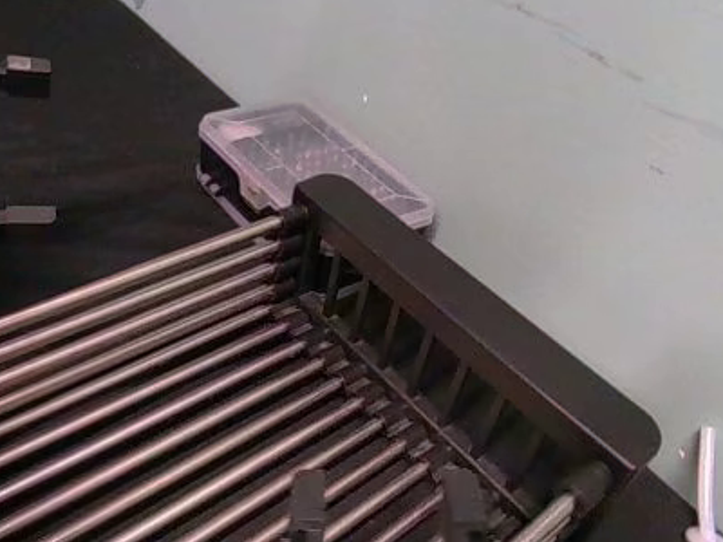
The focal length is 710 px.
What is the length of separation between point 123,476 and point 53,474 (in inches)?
1.17

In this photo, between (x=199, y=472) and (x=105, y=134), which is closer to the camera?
(x=199, y=472)

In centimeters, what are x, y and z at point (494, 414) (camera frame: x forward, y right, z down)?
(31.9, 6.0, 6.5)

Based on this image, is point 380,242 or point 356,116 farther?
point 356,116

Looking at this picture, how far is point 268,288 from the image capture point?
1.301 ft

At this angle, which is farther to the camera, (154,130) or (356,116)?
(154,130)

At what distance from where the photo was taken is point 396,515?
32.9 cm

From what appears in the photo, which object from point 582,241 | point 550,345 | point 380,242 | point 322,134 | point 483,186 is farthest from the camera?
point 322,134

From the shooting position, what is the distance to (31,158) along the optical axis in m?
0.509

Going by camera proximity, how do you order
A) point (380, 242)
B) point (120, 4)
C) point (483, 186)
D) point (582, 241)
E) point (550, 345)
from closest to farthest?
point (550, 345) < point (380, 242) < point (582, 241) < point (483, 186) < point (120, 4)

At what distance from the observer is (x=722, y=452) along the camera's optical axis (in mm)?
350

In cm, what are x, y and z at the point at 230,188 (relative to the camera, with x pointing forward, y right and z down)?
(47.6, -8.7, -5.5)

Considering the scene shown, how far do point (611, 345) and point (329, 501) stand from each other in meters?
0.175

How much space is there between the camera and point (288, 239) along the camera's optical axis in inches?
14.89

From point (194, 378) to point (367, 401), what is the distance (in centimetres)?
9.1

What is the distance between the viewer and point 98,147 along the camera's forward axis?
0.533 meters

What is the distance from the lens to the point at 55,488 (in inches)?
12.25

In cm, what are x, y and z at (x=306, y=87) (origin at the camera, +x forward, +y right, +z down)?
(53.6, -4.1, -13.8)

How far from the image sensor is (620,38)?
1.080ft

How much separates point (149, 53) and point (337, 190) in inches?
14.86

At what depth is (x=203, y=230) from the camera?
0.474 metres

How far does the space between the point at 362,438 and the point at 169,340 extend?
0.115 m

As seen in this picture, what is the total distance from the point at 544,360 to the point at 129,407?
0.647 feet
